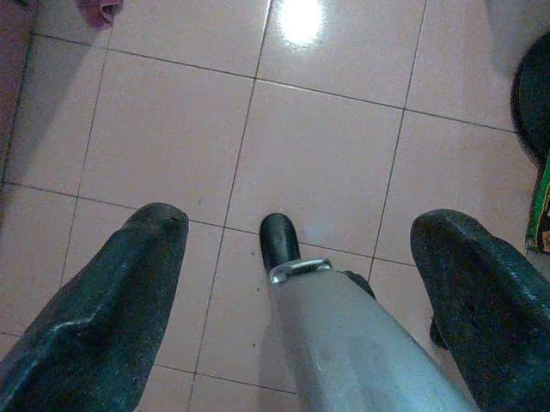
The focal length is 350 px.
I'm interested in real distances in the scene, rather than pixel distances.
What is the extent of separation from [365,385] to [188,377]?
0.64 m

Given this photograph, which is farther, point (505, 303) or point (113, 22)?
point (113, 22)

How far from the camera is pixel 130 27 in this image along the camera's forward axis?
2.097ft

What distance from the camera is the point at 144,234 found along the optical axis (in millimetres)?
77

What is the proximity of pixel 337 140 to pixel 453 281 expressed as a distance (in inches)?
23.65

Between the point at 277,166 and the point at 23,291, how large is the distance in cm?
55.5

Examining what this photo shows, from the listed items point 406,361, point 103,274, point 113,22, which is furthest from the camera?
point 113,22

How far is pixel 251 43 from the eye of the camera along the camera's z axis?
64.5 cm

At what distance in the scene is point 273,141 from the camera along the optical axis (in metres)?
0.66

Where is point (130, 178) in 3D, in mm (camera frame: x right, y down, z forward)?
(-282, -52, 661)

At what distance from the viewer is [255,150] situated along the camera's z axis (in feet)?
2.17

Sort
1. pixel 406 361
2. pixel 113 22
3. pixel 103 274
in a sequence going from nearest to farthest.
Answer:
pixel 103 274 → pixel 406 361 → pixel 113 22

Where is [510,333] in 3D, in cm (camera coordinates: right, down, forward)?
(4.3, 2.4, 6.4)

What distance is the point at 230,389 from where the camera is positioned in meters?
0.69

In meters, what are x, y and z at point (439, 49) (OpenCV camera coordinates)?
(0.305, -0.297, 0.650)

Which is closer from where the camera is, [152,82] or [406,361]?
[406,361]

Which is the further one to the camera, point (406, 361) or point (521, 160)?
point (521, 160)

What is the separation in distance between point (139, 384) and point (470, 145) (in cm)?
72.7

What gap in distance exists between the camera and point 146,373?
0.254 ft

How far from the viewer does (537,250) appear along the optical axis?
26.62 inches

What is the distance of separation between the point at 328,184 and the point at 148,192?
1.136 feet

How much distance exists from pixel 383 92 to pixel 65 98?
60.2 cm

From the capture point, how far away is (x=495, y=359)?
0.07m
